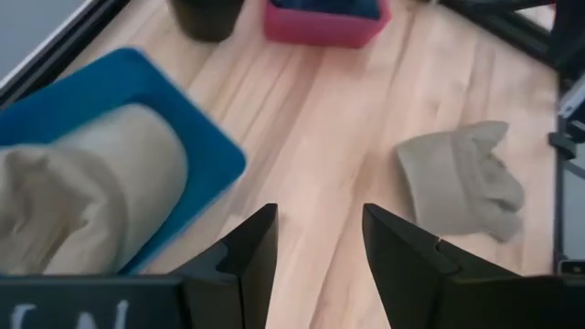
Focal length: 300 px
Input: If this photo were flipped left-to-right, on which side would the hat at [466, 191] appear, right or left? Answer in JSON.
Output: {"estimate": "left"}
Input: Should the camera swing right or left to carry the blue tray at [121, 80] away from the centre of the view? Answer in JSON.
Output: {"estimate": "right"}
